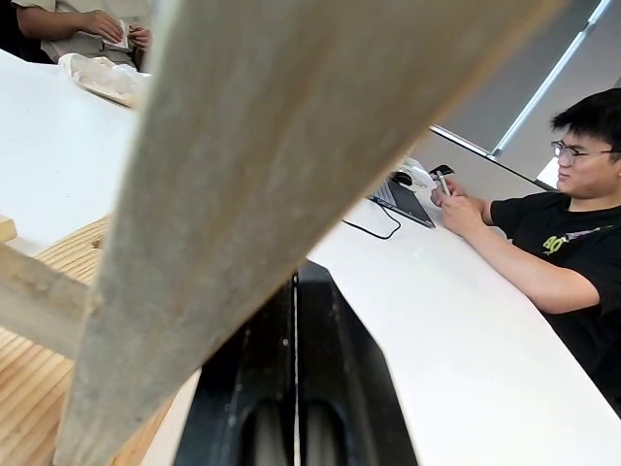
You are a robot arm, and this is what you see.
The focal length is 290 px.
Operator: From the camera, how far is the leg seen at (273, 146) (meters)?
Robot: 0.040 m
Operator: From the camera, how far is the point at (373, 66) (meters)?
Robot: 0.035 m
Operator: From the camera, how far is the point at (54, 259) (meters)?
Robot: 0.211 m
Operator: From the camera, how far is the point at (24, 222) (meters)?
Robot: 0.254 m
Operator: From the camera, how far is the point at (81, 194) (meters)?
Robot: 0.314 m
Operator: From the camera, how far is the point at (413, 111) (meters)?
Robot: 0.038 m
